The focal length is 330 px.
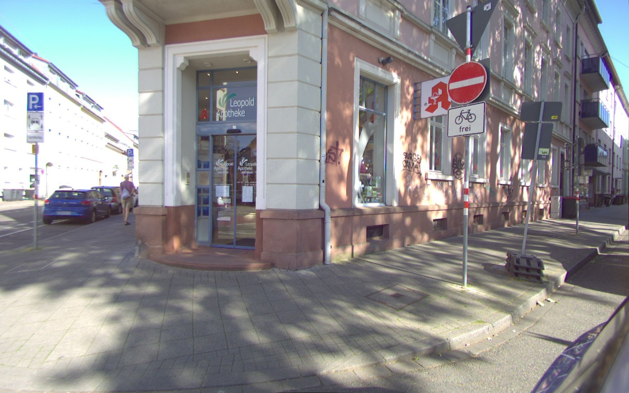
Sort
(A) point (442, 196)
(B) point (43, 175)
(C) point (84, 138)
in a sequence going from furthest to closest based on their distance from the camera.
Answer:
(C) point (84, 138), (B) point (43, 175), (A) point (442, 196)

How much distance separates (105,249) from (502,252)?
852 cm

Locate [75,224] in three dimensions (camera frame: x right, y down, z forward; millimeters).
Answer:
(-9460, 1240, 13076)

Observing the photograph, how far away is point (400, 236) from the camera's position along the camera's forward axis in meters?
7.19

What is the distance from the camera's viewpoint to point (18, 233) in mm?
10491

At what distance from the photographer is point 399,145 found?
720 cm

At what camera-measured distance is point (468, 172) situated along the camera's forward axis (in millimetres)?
9679

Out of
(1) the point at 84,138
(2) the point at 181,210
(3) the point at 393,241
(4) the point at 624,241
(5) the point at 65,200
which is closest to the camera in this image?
(2) the point at 181,210

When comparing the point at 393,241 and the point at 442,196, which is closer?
the point at 393,241

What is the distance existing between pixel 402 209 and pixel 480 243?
2418 mm

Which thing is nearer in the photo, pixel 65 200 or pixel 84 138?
pixel 65 200

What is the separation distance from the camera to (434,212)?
27.1ft

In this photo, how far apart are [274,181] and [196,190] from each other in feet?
6.83

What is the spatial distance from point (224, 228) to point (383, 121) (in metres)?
5.23

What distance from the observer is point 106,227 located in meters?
11.2

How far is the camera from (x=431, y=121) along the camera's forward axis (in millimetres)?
8181

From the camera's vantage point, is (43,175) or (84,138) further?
(84,138)

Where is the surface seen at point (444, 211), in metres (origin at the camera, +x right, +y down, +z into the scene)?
(3.53, 0.48, 8.58)

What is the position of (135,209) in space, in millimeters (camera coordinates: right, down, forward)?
(-3122, 292, 5809)

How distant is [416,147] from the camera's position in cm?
772

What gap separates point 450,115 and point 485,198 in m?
6.77

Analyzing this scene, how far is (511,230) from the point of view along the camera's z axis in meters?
10.3

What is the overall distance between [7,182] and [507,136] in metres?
37.0
